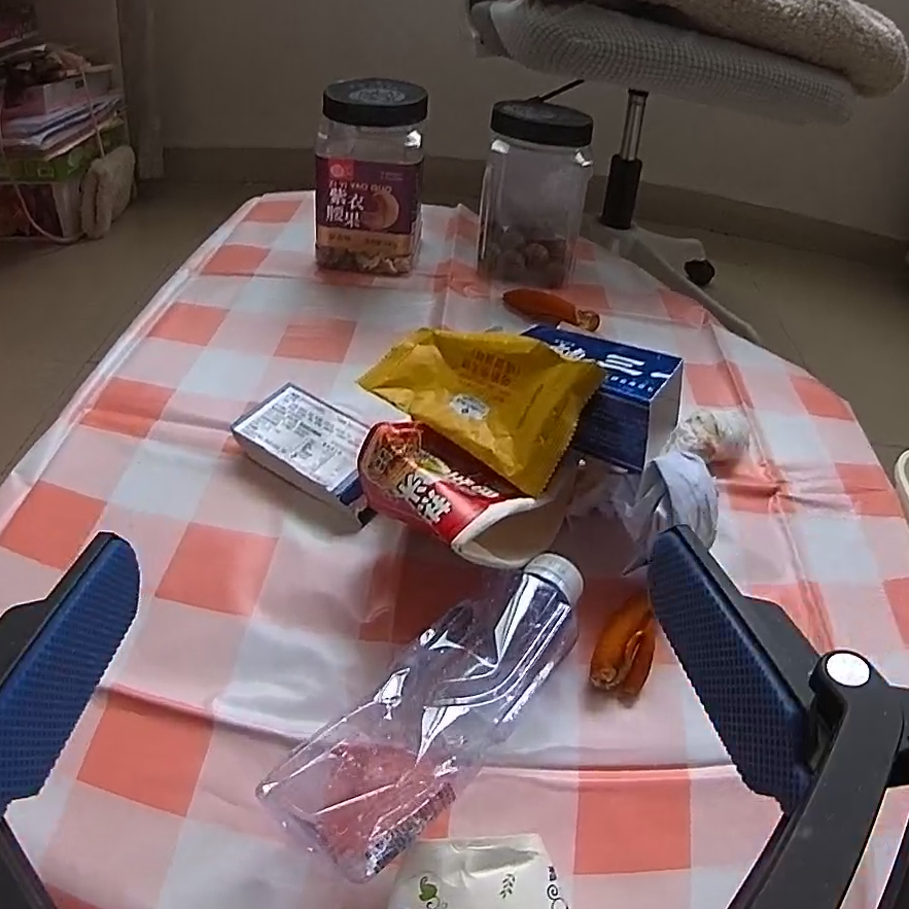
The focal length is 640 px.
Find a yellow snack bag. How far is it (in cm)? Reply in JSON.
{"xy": [500, 394], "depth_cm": 34.3}
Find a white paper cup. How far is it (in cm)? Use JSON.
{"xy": [449, 901], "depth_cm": 15.8}
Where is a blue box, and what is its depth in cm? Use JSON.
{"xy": [632, 413], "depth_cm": 30.3}
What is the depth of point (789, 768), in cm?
5.6
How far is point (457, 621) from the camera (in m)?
0.269
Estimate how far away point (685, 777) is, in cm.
22.8
